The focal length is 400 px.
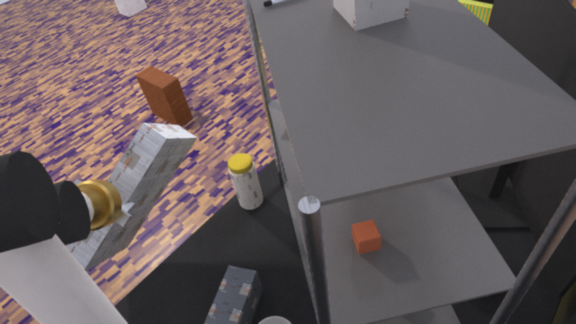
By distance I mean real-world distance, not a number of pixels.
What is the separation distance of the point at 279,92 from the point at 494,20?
739 mm

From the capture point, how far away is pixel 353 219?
0.619 meters

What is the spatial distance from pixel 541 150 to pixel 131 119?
7.874 ft

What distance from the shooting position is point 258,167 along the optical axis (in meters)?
2.008

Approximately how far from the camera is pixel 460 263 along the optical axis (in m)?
0.547

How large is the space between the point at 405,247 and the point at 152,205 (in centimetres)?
58.2

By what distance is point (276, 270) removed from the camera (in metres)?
0.873

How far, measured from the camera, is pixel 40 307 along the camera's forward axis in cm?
41.9

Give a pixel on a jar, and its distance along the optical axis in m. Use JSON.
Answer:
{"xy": [245, 180], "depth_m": 0.917}

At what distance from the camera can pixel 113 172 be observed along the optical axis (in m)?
0.735

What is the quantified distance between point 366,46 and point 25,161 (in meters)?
0.374

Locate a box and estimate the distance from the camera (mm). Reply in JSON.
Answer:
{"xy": [137, 188], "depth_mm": 742}

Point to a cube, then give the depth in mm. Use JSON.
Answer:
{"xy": [366, 236], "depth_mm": 557}

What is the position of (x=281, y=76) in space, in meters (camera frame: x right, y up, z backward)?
(-0.007, 0.095, -0.445)

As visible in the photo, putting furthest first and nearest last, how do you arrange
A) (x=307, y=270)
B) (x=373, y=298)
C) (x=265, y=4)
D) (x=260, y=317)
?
(x=307, y=270) > (x=260, y=317) > (x=265, y=4) > (x=373, y=298)

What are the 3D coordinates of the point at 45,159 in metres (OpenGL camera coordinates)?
(-1.363, 0.013, -2.251)

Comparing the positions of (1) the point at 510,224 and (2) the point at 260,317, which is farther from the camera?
(1) the point at 510,224

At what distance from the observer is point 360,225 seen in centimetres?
57.1

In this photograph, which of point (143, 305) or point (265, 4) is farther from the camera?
point (143, 305)

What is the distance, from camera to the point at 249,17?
0.711 m
